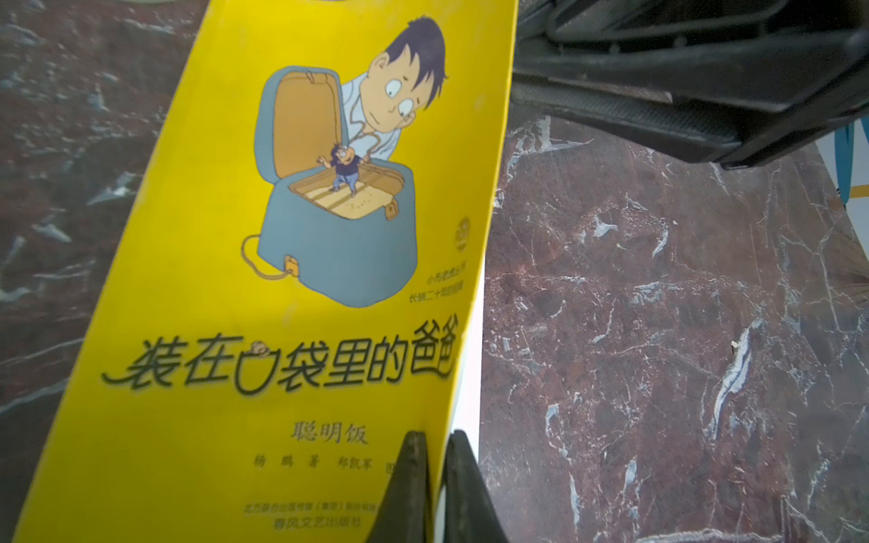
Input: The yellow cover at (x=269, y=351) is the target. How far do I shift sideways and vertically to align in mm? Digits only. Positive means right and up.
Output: -60, 13
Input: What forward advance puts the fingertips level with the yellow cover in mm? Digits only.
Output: 25
